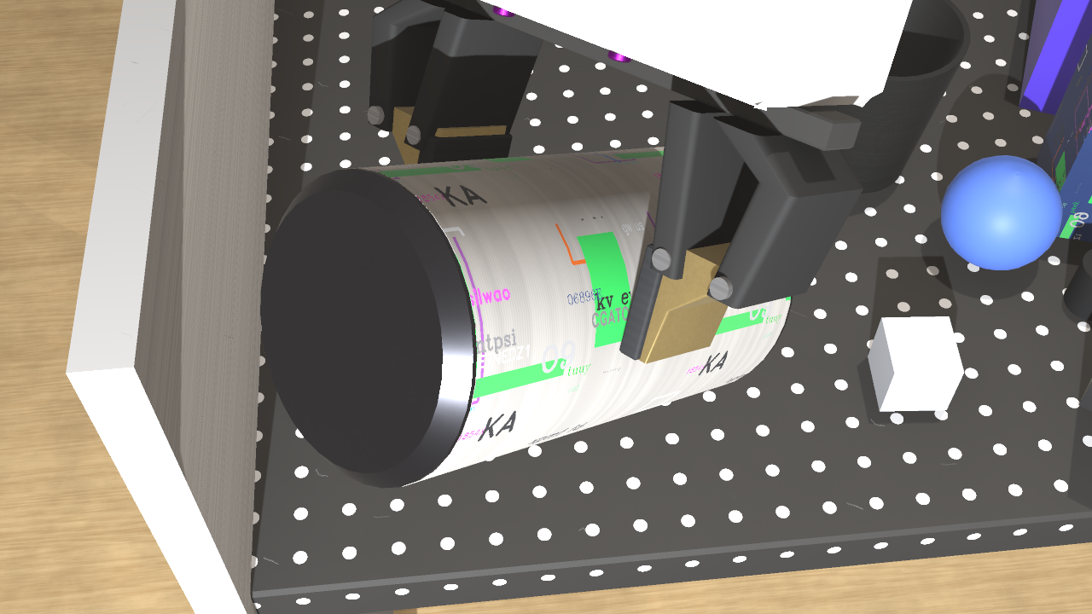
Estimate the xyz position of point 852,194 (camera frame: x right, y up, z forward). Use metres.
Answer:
(0.061, 0.022, 0.251)

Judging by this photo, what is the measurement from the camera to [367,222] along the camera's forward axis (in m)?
0.245

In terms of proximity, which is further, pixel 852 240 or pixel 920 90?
pixel 852 240

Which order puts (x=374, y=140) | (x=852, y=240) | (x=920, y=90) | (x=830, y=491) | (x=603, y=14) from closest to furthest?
1. (x=603, y=14)
2. (x=830, y=491)
3. (x=920, y=90)
4. (x=852, y=240)
5. (x=374, y=140)

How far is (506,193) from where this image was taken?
0.258m

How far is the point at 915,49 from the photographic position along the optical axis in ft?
2.131

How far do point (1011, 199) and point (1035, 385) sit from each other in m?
0.088

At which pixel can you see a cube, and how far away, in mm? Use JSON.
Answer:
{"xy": [914, 363], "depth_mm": 562}

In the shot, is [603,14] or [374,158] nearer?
[603,14]

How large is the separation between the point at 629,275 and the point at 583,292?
0.051ft

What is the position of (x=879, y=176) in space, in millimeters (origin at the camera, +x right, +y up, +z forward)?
(174, 68, 655)

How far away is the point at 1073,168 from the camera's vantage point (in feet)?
2.000

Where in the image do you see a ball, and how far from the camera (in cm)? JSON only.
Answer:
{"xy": [1001, 212], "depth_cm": 59.4}

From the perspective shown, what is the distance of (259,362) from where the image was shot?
1.970 ft

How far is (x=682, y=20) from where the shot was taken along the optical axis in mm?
236

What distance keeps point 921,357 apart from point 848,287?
0.074 m

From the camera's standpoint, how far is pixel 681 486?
0.560 metres

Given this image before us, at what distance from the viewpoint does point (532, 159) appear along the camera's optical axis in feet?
0.925

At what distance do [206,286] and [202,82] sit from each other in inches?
3.51
